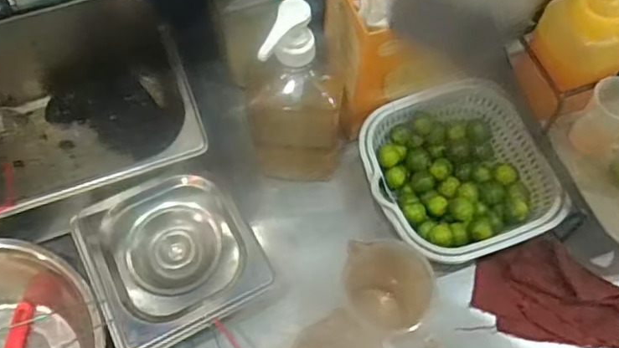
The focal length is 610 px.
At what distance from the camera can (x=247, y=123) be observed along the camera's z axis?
74.1cm

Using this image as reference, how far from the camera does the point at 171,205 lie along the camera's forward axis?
2.065 feet

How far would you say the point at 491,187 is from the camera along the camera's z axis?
2.390 ft

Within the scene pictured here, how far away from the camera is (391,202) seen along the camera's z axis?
683 millimetres

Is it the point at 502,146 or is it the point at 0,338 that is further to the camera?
the point at 502,146

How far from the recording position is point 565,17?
0.609 meters

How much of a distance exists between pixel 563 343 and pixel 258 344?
33.9 cm

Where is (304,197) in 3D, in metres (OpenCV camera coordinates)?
(-0.007, 0.029, 0.763)

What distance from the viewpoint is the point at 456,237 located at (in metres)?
0.690

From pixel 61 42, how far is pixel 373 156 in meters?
0.435

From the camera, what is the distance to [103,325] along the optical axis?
602mm

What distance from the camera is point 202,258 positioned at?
647 mm

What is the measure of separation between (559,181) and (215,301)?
0.399 metres

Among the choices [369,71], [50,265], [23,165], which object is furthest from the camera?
[23,165]

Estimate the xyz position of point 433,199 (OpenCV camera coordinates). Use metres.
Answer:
(0.147, 0.030, 0.729)

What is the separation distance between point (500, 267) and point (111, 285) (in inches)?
17.00

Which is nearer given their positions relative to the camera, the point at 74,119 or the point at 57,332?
the point at 57,332

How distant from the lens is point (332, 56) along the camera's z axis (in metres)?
0.738

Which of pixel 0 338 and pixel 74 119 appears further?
pixel 74 119

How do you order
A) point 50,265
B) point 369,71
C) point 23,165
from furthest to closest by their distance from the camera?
point 23,165 > point 369,71 > point 50,265

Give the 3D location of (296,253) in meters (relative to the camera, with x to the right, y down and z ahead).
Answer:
(-0.017, 0.095, 0.741)

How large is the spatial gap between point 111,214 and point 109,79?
24.9 cm

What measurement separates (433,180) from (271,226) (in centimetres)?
20.4
